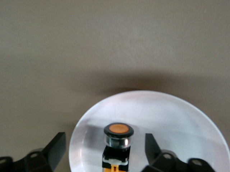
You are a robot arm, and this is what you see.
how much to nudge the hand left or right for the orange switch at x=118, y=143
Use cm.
1.3 cm to the right

